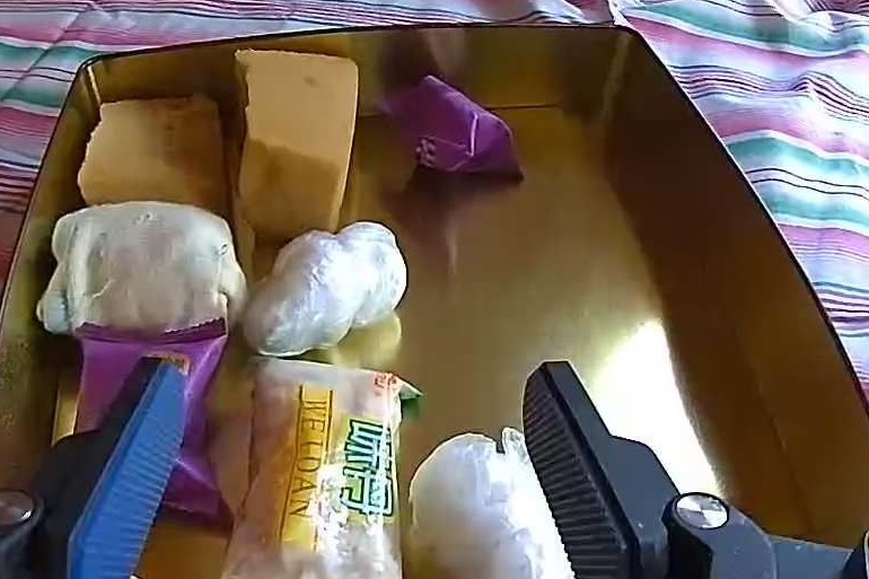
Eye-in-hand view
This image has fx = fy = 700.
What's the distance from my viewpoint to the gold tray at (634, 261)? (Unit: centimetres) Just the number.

28.9

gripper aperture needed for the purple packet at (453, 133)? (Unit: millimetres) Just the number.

34

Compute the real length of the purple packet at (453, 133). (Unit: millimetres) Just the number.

73

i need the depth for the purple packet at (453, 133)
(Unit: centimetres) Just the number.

29.1

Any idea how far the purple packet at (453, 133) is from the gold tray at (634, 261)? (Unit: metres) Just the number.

0.100

